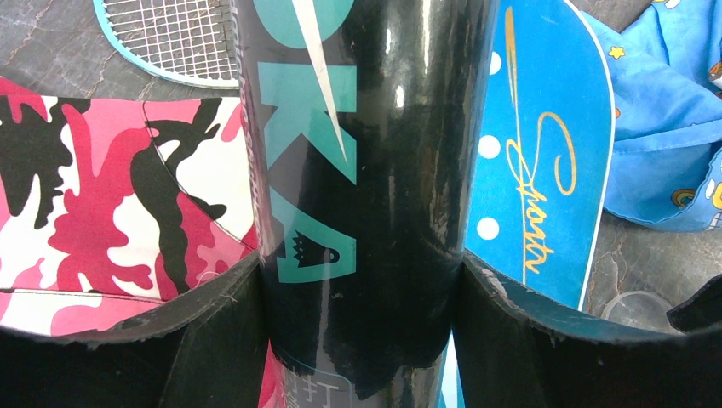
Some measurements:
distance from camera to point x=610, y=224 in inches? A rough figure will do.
12 inches

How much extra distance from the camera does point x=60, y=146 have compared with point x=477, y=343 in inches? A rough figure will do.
6 inches

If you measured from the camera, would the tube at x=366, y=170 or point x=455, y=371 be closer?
the tube at x=366, y=170

